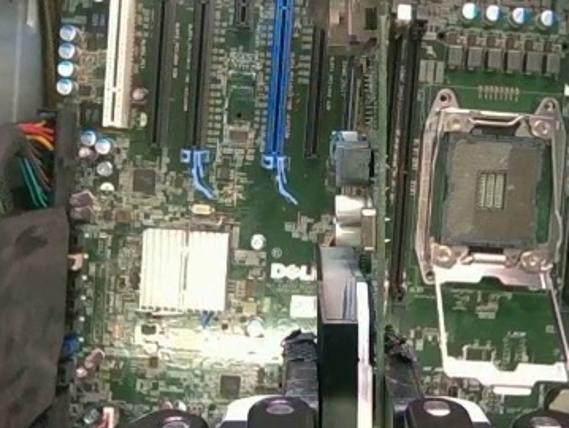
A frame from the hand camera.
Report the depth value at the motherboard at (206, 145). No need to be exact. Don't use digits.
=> Thirty-three centimetres
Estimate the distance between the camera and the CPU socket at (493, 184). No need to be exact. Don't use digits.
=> Thirty-two centimetres
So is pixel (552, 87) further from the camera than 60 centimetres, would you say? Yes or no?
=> No
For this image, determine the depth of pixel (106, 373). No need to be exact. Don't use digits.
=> Thirty-four centimetres
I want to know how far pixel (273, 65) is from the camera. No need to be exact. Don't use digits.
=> Thirty-two centimetres
